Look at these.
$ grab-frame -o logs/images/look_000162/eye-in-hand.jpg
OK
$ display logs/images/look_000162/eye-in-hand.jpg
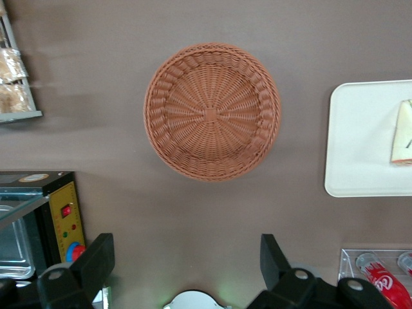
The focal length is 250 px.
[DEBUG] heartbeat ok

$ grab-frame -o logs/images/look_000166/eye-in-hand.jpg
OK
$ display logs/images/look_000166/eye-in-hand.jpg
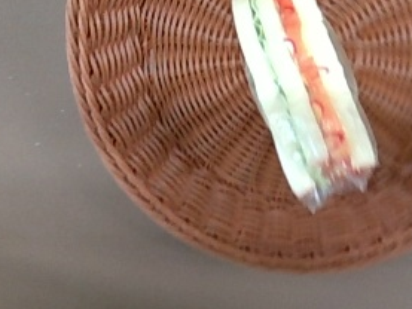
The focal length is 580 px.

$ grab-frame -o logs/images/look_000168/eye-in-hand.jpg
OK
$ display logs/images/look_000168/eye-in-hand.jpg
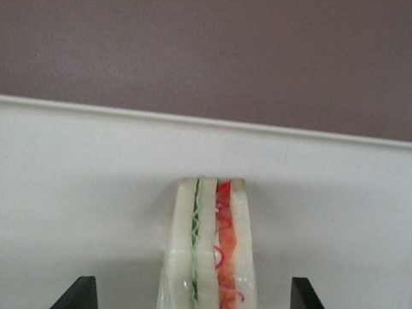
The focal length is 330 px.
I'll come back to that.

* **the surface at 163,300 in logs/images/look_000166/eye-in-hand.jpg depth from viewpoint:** 48.3 cm.
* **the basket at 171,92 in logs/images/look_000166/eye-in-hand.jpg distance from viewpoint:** 42.4 cm.
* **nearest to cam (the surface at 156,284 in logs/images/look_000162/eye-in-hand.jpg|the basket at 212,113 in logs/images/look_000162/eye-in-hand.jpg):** The basket at 212,113 in logs/images/look_000162/eye-in-hand.jpg.
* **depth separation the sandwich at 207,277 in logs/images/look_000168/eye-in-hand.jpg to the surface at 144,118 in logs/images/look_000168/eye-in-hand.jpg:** 5.9 cm.
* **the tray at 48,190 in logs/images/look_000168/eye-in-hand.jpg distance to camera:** 23.3 cm.
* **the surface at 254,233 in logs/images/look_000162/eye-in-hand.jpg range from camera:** 65.2 cm.
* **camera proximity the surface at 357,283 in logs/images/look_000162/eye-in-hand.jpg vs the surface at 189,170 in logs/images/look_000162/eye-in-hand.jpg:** The surface at 357,283 in logs/images/look_000162/eye-in-hand.jpg.
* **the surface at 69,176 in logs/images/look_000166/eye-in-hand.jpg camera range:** 46.8 cm.
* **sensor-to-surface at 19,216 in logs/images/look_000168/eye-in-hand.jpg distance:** 23.3 cm.
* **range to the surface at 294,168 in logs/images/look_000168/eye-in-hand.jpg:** 24.8 cm.
